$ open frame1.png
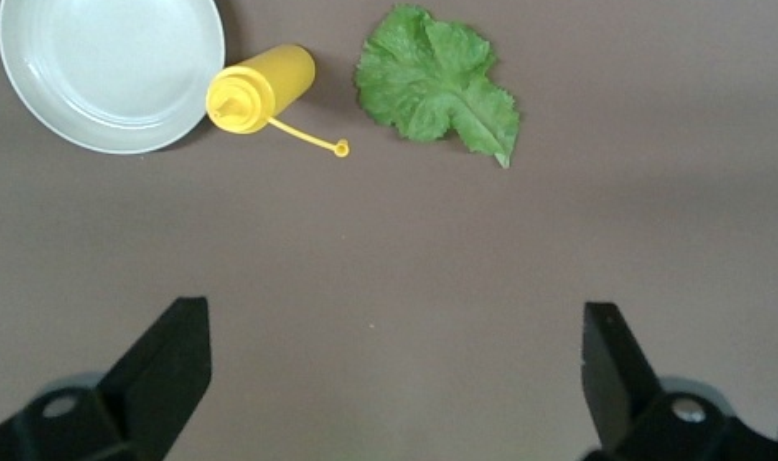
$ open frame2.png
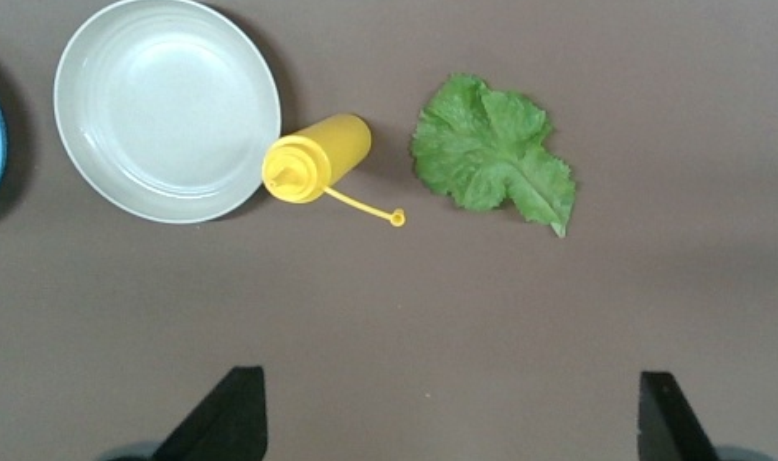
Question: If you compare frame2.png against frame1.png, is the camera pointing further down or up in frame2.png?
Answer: up

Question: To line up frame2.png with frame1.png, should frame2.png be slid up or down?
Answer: up

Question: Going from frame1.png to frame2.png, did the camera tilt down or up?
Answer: up

